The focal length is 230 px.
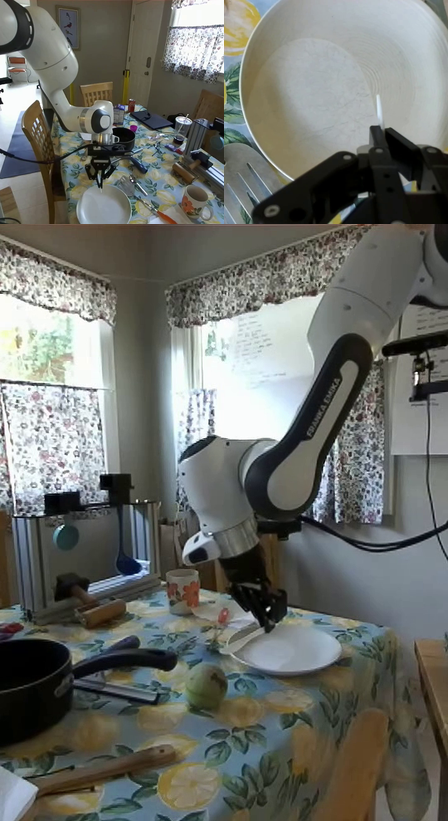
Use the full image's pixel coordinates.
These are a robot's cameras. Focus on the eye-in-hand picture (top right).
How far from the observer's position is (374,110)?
245mm

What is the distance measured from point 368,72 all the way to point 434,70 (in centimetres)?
6.9

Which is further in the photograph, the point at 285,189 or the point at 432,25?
the point at 432,25

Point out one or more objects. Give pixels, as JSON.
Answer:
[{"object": "slim white knife", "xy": [379, 112]}]

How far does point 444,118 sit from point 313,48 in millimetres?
155

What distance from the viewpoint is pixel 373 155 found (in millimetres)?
124

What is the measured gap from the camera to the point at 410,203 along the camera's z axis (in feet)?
0.30

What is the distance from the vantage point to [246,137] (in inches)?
9.77

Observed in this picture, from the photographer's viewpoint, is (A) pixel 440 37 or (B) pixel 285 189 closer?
(B) pixel 285 189

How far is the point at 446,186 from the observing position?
0.09 meters

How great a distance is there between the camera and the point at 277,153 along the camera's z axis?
8.73 inches

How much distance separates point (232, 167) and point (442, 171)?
0.20 meters

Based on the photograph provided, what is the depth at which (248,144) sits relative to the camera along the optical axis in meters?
0.25

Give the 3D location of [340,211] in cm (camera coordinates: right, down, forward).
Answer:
(0.2, 5.1, 11.7)

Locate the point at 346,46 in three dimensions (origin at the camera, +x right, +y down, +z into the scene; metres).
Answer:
(0.012, -0.072, 0.251)

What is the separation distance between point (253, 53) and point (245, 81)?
1.16 inches

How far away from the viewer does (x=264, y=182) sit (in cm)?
22.3
